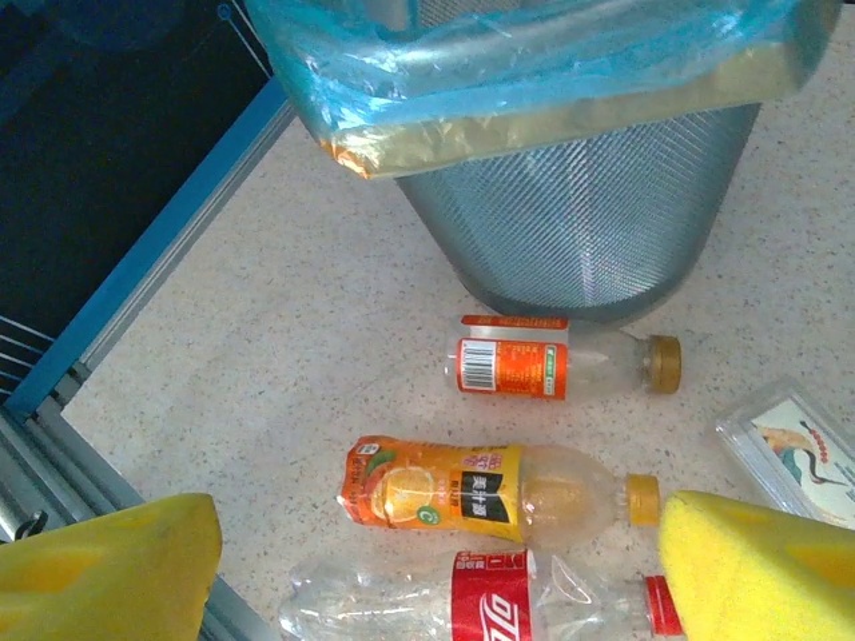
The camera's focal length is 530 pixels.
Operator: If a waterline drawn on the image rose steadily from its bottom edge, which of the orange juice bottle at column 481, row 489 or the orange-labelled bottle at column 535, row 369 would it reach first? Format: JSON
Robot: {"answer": "the orange juice bottle"}
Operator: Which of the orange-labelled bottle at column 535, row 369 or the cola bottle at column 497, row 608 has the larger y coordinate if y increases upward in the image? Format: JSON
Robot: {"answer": "the orange-labelled bottle"}
